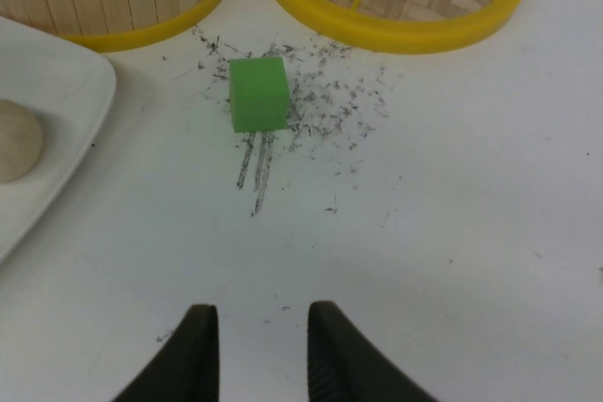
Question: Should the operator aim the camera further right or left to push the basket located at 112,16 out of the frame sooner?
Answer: Right

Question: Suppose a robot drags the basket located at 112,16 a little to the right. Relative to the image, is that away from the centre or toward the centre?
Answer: Toward the centre

